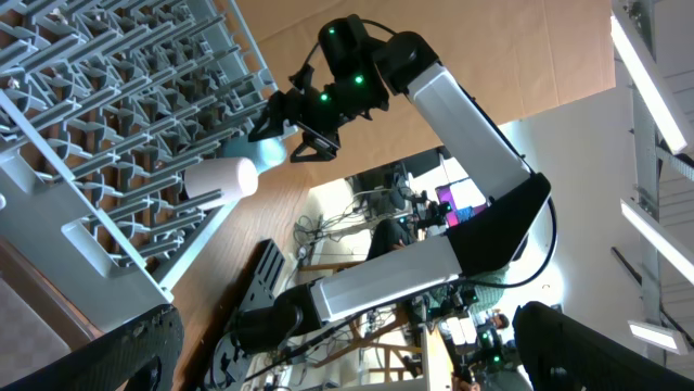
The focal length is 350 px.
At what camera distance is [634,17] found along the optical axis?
8.021 ft

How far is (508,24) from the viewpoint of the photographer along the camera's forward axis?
2.455ft

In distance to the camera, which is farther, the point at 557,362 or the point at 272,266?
the point at 272,266

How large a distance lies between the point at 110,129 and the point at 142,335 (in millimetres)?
427

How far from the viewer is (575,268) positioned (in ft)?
12.29

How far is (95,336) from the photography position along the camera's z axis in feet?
1.17

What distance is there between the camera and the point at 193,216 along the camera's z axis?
423 millimetres

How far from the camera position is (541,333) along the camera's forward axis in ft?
0.27

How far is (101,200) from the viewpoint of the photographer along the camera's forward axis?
39.8cm

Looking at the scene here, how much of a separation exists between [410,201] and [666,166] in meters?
2.23

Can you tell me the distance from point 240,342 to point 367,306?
200mm

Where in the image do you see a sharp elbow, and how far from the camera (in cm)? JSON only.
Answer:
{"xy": [521, 206], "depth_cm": 38.8}

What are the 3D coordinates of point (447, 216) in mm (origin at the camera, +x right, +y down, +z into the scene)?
(745, 158, 2687)

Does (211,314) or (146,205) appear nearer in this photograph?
(146,205)

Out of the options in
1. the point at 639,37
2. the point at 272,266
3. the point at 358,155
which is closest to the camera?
the point at 272,266

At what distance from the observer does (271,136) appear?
0.50 meters

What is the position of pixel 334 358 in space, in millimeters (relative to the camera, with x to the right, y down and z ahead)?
(-105, 1133, 2444)

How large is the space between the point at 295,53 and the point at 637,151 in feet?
11.57
